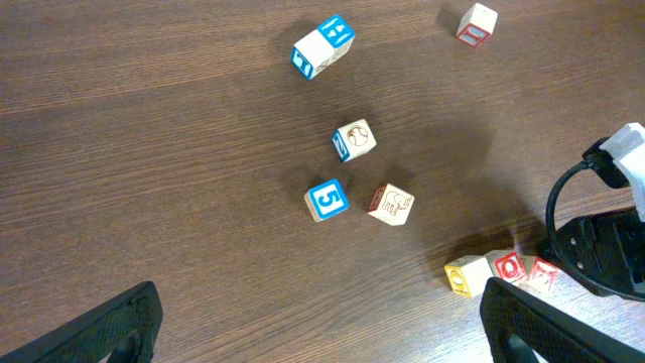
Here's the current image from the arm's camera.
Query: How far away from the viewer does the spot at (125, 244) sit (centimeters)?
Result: 29.1 cm
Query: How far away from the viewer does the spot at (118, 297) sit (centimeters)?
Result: 7.9 cm
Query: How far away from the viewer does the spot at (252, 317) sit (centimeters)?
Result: 30.0 cm
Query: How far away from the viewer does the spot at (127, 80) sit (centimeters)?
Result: 31.9 cm
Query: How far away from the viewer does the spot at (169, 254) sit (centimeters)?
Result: 29.6 cm
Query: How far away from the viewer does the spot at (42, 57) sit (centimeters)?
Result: 30.8 cm
